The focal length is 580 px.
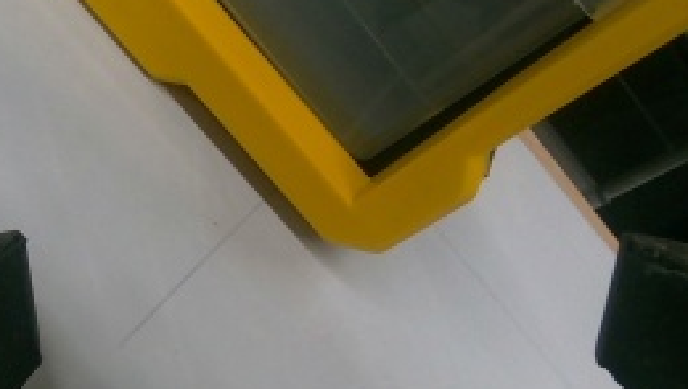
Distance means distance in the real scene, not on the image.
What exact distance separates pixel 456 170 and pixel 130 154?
0.08 m

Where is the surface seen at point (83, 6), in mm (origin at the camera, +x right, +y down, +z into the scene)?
(-72, -52, 154)

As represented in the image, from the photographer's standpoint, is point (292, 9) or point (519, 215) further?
point (519, 215)

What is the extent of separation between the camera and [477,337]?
0.21m

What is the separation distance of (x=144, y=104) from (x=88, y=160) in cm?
2.8

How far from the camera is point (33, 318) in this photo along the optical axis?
0.08m

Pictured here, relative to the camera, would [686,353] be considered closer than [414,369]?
Yes

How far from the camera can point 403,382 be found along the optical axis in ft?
0.57

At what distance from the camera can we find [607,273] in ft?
1.17

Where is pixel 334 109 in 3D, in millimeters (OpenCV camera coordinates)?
(-3, -23, 158)

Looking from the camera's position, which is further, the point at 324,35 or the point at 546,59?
the point at 324,35

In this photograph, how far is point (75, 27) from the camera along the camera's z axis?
0.488 ft

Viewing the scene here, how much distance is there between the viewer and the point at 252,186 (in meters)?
0.17

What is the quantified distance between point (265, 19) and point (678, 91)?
5.562 ft

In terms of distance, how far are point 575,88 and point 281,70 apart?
0.239 ft

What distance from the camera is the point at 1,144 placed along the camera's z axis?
0.12 m

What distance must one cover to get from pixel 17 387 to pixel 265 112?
0.09 meters

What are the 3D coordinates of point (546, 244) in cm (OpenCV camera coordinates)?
(10.3, 2.6, 31.0)

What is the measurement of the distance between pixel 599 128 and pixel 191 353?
68.18 inches

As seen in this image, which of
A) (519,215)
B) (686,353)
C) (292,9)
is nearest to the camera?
(686,353)

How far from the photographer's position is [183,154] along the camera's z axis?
154mm

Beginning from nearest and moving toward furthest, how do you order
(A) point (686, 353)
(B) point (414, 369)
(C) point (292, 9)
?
(A) point (686, 353) → (C) point (292, 9) → (B) point (414, 369)

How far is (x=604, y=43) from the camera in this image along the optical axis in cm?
11.8
